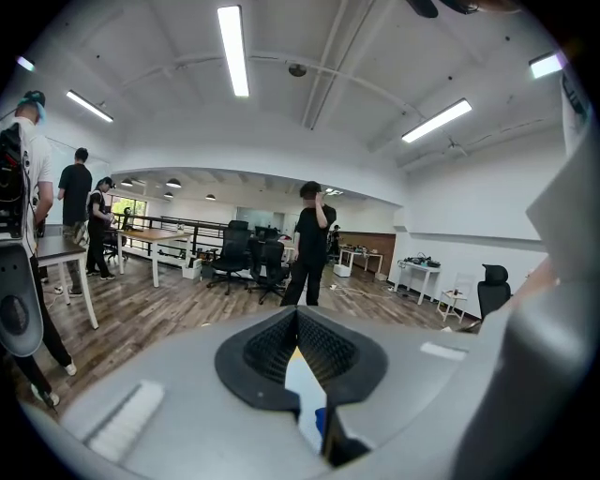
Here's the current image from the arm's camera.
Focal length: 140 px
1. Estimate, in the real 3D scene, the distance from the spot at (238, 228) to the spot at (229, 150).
About 1678 mm
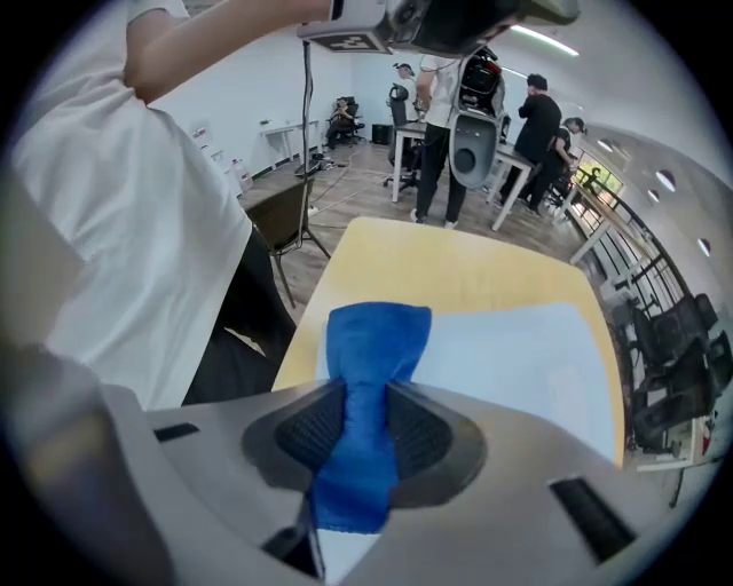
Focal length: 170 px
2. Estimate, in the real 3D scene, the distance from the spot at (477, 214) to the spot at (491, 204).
About 542 mm
